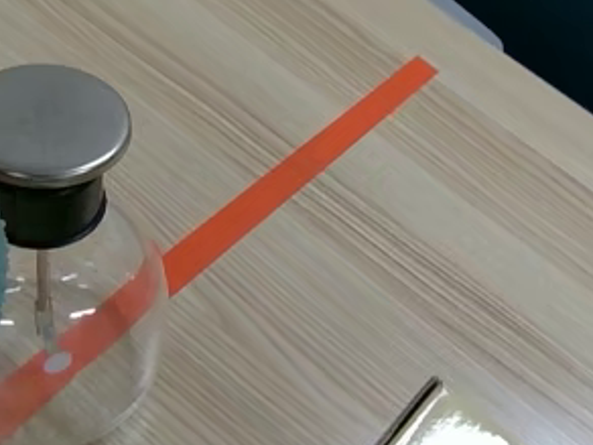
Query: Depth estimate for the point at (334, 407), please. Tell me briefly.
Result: Close to 37.7 centimeters.
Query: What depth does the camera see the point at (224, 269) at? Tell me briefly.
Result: Estimated at 41.1 centimeters.
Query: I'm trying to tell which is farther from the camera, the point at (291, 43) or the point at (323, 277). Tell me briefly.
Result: The more distant is the point at (291, 43).
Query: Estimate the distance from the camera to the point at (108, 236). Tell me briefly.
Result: I'd say 28.6 centimeters.
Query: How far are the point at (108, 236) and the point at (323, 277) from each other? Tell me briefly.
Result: approx 15.6 centimeters
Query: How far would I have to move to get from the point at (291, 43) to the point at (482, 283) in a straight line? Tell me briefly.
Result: I'd say 20.5 centimeters.
